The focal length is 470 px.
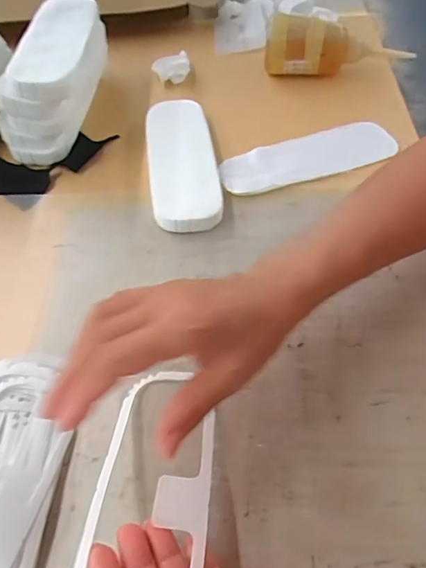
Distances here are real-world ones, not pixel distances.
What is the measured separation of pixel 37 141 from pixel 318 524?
433mm

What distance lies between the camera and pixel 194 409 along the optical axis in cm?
25.8

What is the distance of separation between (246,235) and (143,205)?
10.6cm

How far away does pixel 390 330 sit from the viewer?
36.7 centimetres

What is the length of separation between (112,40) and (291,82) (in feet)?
0.840

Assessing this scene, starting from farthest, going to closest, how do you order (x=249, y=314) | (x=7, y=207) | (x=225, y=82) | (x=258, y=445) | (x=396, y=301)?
(x=225, y=82) → (x=7, y=207) → (x=396, y=301) → (x=258, y=445) → (x=249, y=314)

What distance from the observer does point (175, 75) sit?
0.569m

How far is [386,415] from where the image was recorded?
0.326 m

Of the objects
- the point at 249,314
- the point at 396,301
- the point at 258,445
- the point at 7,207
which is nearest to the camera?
the point at 249,314

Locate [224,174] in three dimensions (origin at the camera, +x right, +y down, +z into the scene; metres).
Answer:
(0.012, -0.111, 0.468)

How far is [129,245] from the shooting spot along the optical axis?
1.452 feet

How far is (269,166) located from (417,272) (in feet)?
0.586

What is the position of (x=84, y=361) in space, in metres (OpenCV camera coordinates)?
(-0.068, 0.041, 0.252)

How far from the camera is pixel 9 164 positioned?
0.513 m

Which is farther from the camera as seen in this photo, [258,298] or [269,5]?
[269,5]

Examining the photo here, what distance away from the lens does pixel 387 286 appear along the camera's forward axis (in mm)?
389

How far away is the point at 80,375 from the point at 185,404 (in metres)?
0.059

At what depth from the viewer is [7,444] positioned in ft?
1.045

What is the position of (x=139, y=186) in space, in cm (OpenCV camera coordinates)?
(-7.2, -9.8, 46.4)

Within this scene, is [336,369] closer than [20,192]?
Yes

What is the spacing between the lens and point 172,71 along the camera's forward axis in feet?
1.856

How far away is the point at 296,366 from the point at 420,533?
0.130 m

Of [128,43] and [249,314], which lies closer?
[249,314]
